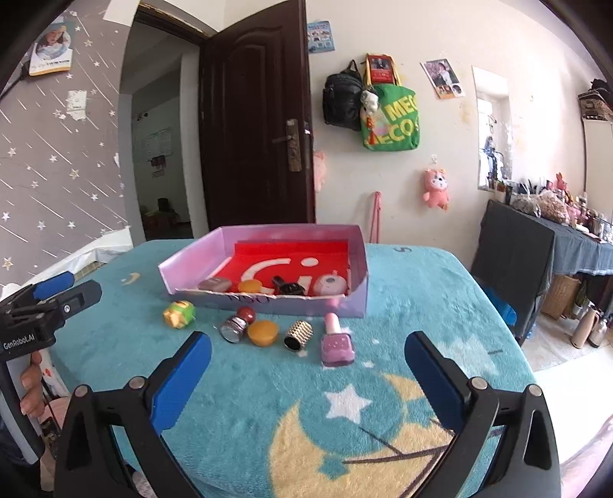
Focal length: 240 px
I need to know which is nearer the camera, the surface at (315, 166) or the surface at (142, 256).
The surface at (142, 256)
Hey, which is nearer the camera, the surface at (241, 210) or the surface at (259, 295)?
The surface at (259, 295)
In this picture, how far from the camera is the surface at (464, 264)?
About 1344mm
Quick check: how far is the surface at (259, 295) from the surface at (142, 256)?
About 517mm
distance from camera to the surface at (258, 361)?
About 238mm
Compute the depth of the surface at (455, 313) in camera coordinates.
About 281mm
